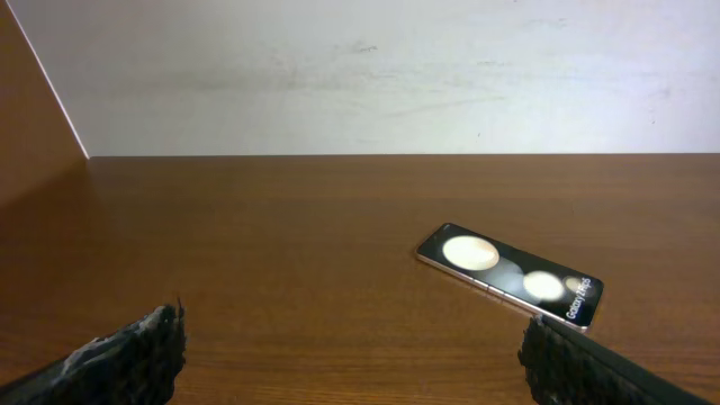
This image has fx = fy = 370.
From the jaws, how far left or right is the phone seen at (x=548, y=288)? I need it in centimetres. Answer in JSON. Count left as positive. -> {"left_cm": -17.5}
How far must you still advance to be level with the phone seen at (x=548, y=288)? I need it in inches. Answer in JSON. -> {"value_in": 7.8}
